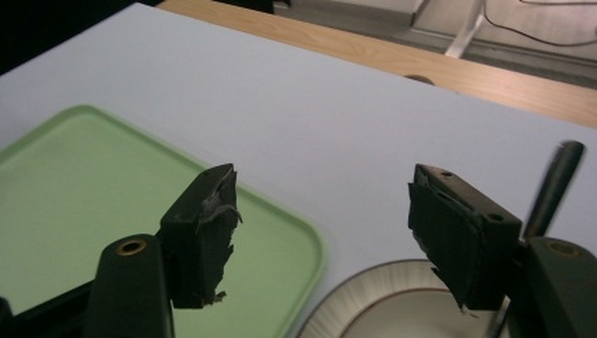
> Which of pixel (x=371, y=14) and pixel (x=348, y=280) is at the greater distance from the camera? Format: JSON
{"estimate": "pixel (x=371, y=14)"}
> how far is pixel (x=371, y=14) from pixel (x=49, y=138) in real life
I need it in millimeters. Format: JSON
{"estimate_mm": 1624}
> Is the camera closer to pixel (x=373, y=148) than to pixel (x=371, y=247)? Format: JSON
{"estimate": false}
